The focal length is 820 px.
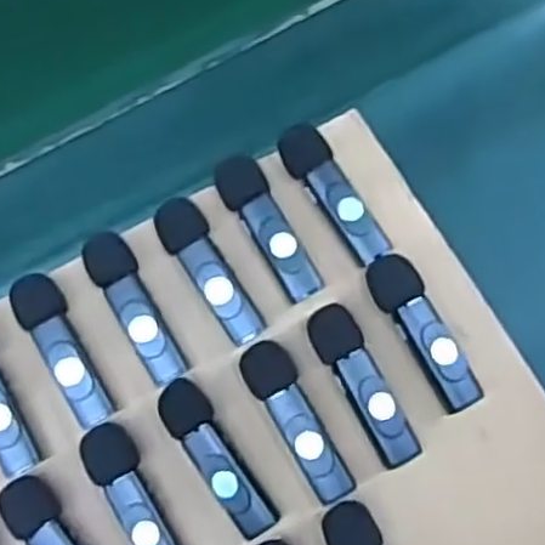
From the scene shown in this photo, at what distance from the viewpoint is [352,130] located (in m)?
0.35

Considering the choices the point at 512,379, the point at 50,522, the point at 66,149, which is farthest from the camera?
the point at 66,149

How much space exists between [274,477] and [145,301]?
8.6 cm

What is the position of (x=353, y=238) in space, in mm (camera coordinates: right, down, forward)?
(32, -14, 329)

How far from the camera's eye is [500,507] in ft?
1.06

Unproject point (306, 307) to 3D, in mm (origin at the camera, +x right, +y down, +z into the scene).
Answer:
(13, 14, 332)

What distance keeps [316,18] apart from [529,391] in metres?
0.20

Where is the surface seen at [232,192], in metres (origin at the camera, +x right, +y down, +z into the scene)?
(-0.017, -0.033, 0.332)

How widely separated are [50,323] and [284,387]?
9.5 centimetres

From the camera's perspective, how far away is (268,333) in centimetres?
32.6

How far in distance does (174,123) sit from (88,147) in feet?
0.14

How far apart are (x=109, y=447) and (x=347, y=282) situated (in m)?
0.12

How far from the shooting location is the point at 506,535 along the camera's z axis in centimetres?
32.0

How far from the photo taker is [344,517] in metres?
0.31

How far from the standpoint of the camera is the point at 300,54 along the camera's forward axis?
15.47 inches

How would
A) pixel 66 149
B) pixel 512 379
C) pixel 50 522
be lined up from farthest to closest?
pixel 66 149, pixel 512 379, pixel 50 522

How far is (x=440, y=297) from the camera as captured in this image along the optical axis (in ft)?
1.10

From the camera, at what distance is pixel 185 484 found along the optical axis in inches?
12.71

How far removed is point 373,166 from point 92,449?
16.1 centimetres

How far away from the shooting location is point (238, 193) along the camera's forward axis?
1.089 feet

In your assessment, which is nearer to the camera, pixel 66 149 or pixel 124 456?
pixel 124 456

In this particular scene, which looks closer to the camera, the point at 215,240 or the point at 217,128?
the point at 215,240

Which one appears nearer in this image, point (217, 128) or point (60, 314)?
point (60, 314)
